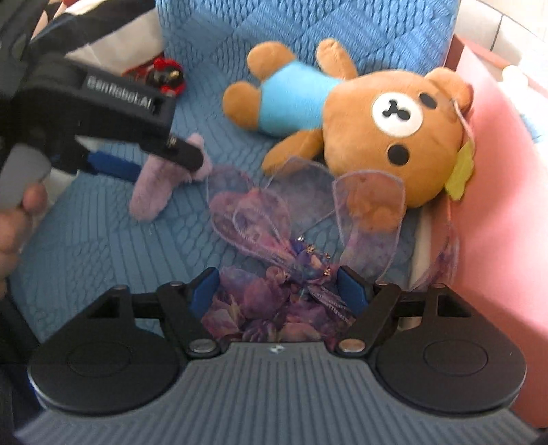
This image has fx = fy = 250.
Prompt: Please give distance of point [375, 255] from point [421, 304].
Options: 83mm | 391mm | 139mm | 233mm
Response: 83mm

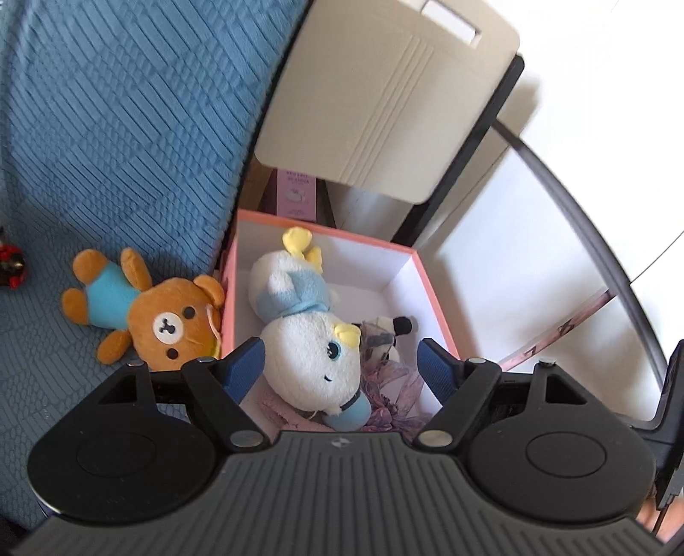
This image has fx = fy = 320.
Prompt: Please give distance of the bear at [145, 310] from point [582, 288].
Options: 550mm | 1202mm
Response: 550mm

